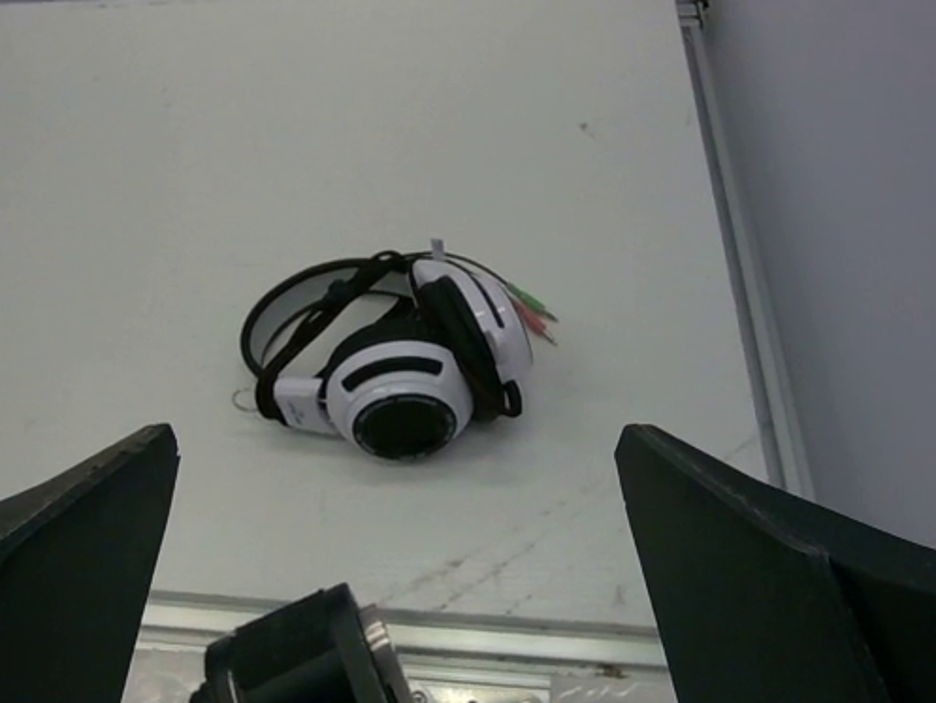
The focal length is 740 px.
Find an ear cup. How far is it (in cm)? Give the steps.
Location: (445, 311)
Edges: (430, 280), (497, 415)
Size in the image = sqrt((497 - 430)^2 + (415 - 280)^2) = 151 px
Physical size: about 9.9 cm
Distance from the camera = focal length * physical size / size in the image = 740 * 9.9 / 151 = 48.5 cm
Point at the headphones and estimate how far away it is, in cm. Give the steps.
Location: (441, 360)
Edges: (255, 393), (518, 318)
Size in the image = sqrt((518 - 255)^2 + (393 - 318)^2) = 273 px
Physical size: about 18.1 cm
Distance from the camera = focal length * physical size / size in the image = 740 * 18.1 / 273 = 49.1 cm
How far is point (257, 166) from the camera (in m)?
0.705
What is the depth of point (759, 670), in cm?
9.1
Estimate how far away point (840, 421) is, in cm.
48.6
